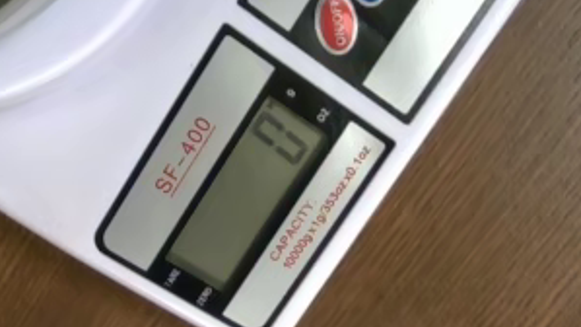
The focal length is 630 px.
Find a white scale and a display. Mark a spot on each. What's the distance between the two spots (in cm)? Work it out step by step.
White scale: pixel (191, 117), depth ≈ 16.6 cm
Display: pixel (278, 146), depth ≈ 17.0 cm
Gap in the image plane ≈ 2.4 cm
Depth gap = 17.0 − 16.6 = 0.4 cm
Total distance = √(gap in the image plane² + depth gap²) = √(2.4² + 0.4²) = 2.4 cm
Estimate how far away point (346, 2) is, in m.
0.162
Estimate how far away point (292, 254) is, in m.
0.178
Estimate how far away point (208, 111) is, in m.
0.166
